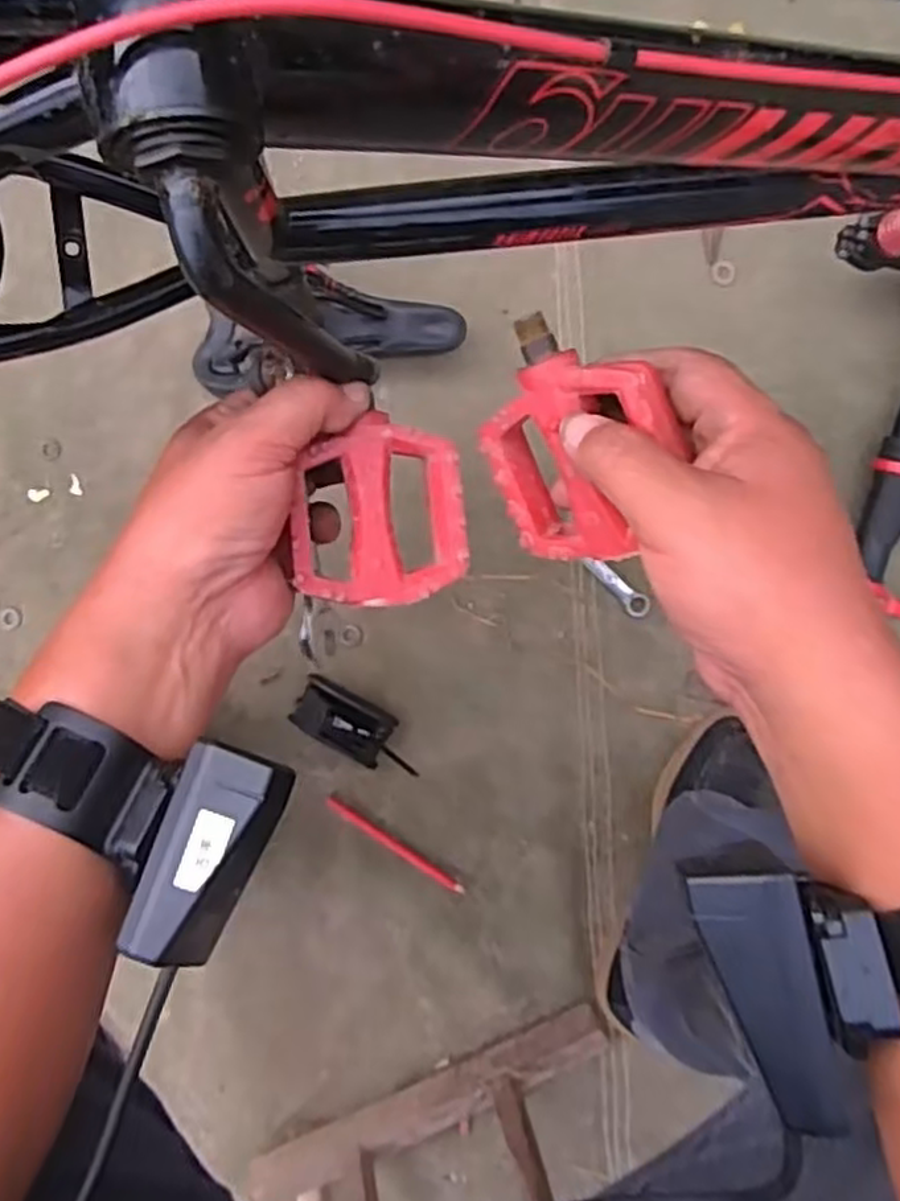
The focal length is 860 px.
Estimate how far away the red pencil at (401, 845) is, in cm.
73.4
